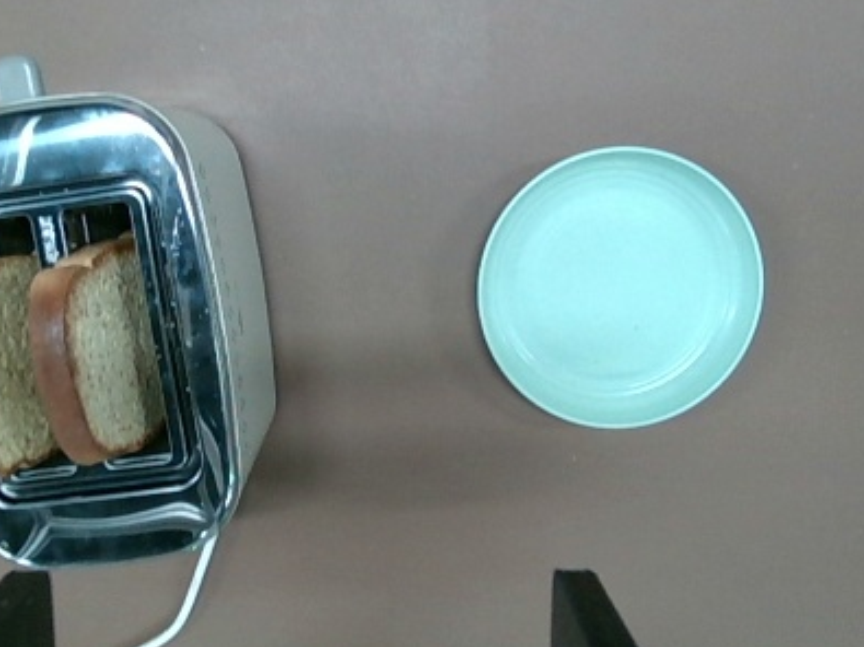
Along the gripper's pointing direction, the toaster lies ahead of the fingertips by 0.270 meters.
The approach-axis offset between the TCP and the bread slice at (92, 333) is 0.252 meters.
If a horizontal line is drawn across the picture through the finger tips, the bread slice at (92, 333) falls above it.
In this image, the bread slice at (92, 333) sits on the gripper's left.
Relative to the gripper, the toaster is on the left.
